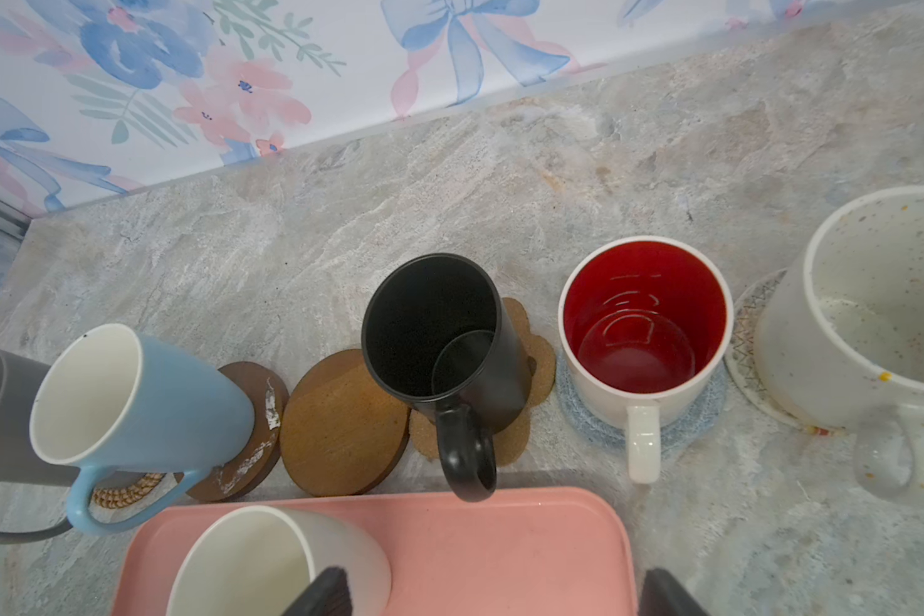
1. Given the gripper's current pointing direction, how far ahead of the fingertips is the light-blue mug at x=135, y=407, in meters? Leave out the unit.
0.148
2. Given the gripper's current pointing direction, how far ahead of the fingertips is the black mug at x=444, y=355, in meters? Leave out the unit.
0.222
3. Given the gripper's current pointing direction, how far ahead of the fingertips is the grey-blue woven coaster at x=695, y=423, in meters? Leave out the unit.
0.154
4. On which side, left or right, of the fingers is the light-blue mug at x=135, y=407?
left
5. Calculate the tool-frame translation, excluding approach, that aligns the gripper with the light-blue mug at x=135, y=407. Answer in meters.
left 0.207 and down 0.052
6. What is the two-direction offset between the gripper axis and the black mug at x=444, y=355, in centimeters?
left 3.4 and down 5.9
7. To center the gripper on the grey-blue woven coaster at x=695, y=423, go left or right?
right
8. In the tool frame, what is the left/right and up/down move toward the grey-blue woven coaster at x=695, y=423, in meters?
right 0.129 and down 0.069
